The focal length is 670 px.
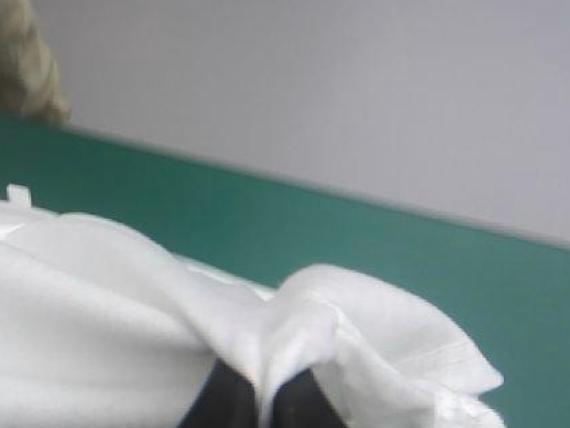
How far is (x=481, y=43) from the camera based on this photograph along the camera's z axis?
1460mm

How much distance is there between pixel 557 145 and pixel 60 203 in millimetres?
1067

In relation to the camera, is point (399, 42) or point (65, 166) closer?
point (65, 166)

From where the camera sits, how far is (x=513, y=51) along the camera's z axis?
144.6 cm

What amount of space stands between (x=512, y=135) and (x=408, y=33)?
1.116 ft

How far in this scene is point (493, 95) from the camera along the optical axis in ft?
4.52

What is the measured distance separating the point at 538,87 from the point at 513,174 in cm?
23.9

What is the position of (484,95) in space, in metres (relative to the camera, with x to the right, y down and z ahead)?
(0.401, -0.240, 1.377)

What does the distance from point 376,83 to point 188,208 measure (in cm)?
98.0

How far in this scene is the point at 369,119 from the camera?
135.1cm

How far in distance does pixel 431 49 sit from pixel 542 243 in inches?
40.87

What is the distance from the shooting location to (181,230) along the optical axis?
0.49 meters

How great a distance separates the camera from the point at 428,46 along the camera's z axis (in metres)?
1.46

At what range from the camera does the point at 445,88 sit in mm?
1390

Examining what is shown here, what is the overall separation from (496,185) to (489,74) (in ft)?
0.93

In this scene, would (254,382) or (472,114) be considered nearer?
(254,382)

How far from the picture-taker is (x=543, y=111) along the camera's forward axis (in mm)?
1356

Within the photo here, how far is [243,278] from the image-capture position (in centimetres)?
46.6

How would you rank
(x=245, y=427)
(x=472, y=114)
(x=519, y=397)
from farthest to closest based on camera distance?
(x=472, y=114)
(x=519, y=397)
(x=245, y=427)

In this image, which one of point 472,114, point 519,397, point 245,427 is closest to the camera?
point 245,427

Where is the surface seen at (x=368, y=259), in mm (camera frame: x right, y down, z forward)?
(59, 33, 479)

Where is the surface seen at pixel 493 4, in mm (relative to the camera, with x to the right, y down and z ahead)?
(464, -467, 1529)

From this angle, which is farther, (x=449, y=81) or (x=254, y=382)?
(x=449, y=81)
